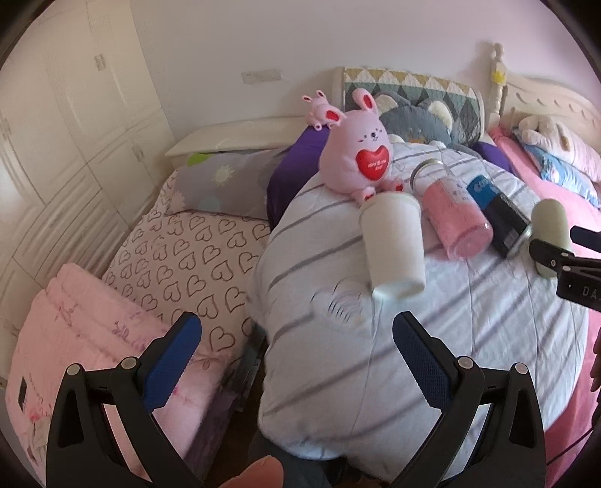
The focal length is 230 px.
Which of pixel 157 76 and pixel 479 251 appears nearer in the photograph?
pixel 479 251

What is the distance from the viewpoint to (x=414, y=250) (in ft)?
0.64

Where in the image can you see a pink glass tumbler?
(456,222)

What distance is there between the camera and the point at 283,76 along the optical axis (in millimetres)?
1050

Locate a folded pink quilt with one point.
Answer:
(74, 338)

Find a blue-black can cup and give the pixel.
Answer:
(500, 213)

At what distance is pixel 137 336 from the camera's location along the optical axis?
483 mm

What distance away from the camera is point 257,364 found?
0.79 m

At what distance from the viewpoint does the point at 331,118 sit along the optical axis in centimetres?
26.1

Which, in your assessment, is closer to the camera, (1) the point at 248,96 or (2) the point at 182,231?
(2) the point at 182,231

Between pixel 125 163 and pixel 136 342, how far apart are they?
1421 mm

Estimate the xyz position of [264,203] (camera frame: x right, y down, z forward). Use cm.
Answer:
(-12.6, -17.8, 92.5)

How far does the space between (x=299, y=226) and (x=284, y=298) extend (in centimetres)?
10.5

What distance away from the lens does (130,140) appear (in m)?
1.24

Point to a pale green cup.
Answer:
[550,229]

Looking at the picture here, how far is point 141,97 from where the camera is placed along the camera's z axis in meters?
1.17

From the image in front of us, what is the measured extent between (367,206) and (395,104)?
819 mm

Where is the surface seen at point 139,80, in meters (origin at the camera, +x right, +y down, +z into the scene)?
(-1.172, -1.258, 1.087)

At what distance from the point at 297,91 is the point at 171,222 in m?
1.00

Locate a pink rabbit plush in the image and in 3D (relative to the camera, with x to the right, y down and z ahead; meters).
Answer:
(360,157), at (0.086, -0.119, 0.281)

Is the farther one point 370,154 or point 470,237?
point 370,154

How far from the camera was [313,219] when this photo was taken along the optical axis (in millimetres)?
306

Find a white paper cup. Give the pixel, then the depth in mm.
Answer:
(394, 243), 197 mm
